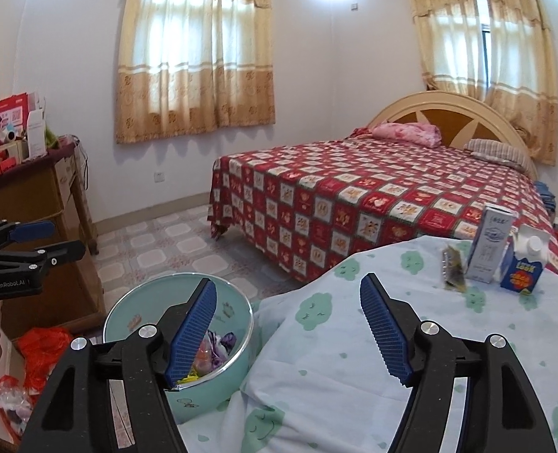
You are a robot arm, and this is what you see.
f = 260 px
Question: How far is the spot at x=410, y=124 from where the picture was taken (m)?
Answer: 2.05 m

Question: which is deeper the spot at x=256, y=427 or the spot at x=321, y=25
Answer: the spot at x=321, y=25

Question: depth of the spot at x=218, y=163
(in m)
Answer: 1.45 m

